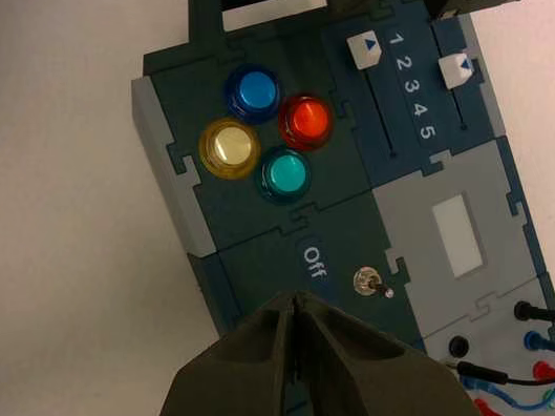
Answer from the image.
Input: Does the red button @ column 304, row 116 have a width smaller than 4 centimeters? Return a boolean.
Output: True
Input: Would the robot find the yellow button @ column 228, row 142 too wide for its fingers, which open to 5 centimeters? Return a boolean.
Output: False
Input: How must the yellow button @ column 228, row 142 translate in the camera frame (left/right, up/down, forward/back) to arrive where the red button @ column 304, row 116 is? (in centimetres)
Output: Right 4.1 centimeters / up 1.7 centimeters / forward 1.1 centimeters.
